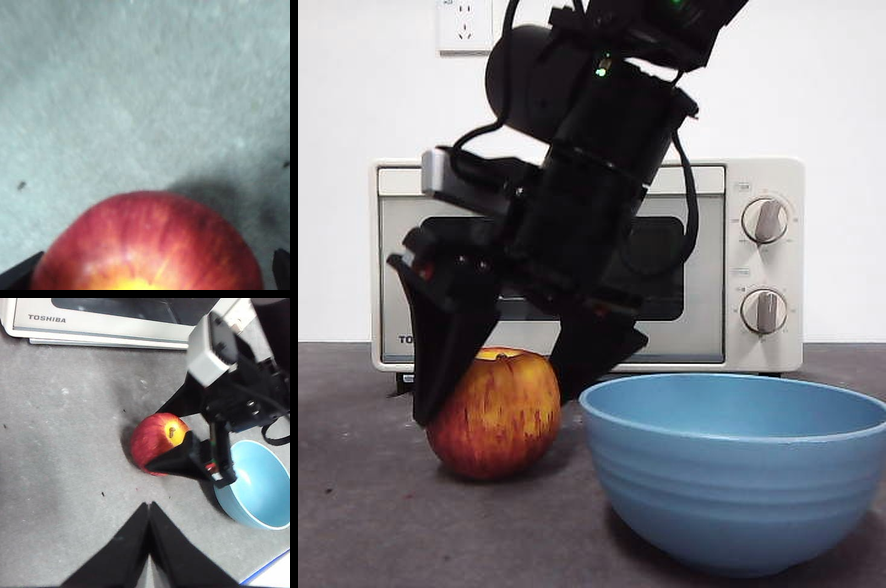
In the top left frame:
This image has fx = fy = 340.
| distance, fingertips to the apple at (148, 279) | 0.042 metres |
